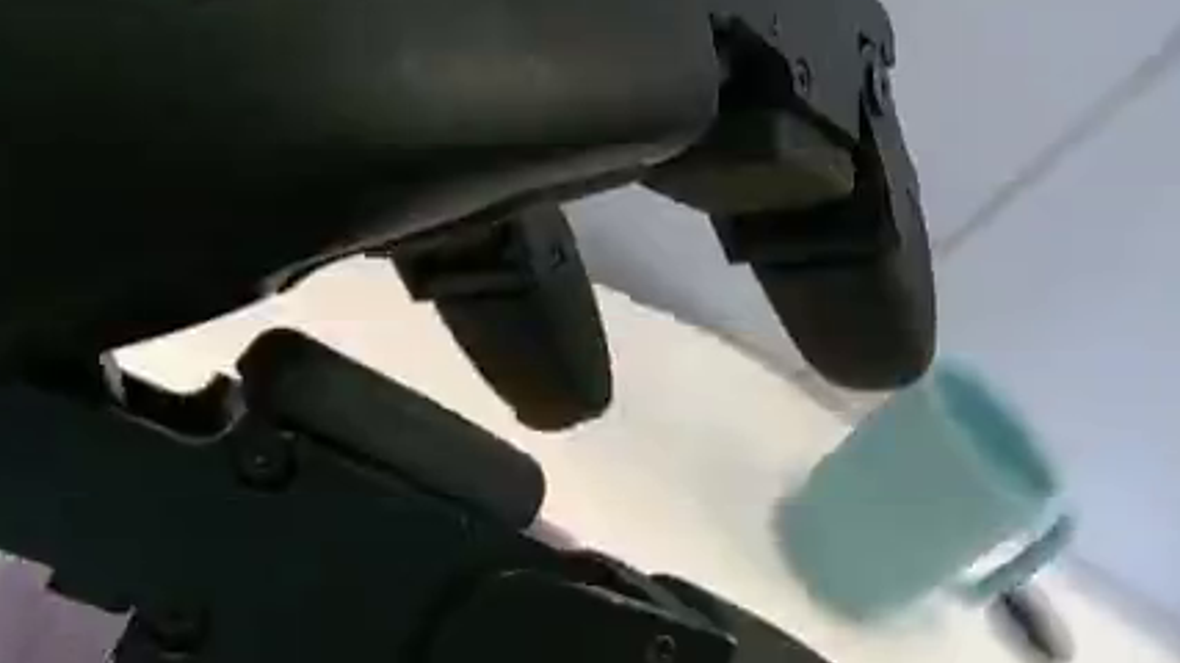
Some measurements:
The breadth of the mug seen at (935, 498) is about 11.3 cm.
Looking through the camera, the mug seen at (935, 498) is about 41.9 cm away.
